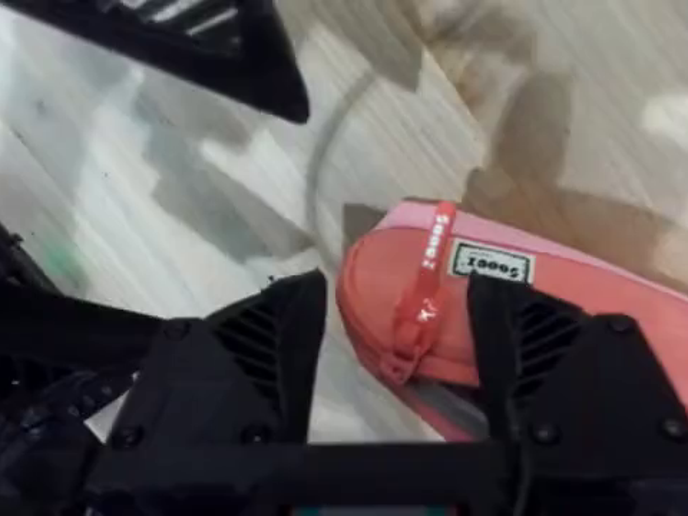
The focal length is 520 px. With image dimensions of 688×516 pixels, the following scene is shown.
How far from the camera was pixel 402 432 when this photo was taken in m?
0.323

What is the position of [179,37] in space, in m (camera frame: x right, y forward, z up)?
(-0.037, 0.121, 0.050)

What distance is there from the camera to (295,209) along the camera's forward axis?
0.956 feet

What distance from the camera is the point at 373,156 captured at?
0.874 ft

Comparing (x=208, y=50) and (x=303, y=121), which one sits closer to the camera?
(x=208, y=50)

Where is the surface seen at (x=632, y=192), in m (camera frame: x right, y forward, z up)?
(0.134, 0.232, 0.030)

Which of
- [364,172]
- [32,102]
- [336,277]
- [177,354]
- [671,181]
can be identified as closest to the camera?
[177,354]

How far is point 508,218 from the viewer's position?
255 millimetres

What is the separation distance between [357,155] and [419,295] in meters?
0.102

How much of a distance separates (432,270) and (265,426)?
94 millimetres

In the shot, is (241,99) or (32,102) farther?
(32,102)

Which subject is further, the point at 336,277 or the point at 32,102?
the point at 32,102

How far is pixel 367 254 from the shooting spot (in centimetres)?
23.7

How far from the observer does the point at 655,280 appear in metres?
0.243

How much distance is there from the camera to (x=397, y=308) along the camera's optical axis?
0.199 m

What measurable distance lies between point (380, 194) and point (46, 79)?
20.3 centimetres

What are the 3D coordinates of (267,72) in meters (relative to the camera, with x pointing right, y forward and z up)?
(-0.019, 0.131, 0.046)

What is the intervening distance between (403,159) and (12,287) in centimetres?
17.0

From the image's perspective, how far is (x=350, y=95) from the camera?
25.9 cm

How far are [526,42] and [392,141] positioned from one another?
0.252ft

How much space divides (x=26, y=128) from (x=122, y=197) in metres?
0.070

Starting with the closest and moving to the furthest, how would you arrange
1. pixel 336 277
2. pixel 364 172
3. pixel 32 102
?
1. pixel 364 172
2. pixel 336 277
3. pixel 32 102

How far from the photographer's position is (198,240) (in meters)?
0.320
